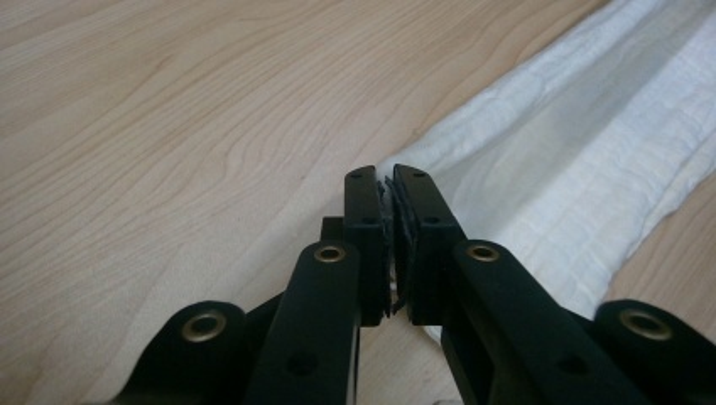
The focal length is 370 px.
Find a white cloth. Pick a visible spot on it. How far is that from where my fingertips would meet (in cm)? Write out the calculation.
Where the fingertips would meet: at (390, 209), depth ≈ 11.2 cm
White cloth: at (573, 154), depth ≈ 18.7 cm
Forward = object depth - fingertip depth = 18.7 - 11.2 = 7.5 cm
Right of the fingertips ≈ 10.1 cm
Down from the fingertips ≈ -2.7 cm
Distance = √(forward² + right² + down²) = √(7.5² + 10.1² + (-2.7)²) = 12.9 cm
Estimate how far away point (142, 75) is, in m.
0.191
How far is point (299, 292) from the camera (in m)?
0.066
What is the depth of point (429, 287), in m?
0.085
